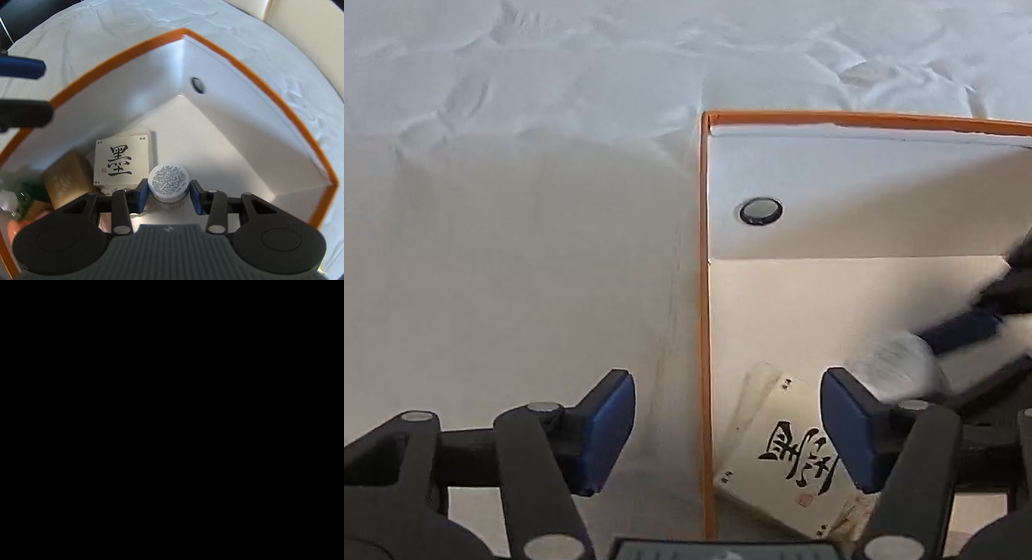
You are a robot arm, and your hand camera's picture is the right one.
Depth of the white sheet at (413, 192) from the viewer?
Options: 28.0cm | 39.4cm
39.4cm
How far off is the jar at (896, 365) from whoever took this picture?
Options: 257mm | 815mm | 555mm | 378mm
257mm
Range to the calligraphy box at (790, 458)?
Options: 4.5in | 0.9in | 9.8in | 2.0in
9.8in
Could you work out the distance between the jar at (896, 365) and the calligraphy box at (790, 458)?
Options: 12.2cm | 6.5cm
6.5cm
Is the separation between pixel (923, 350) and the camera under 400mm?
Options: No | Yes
Yes
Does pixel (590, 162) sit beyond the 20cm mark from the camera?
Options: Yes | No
Yes
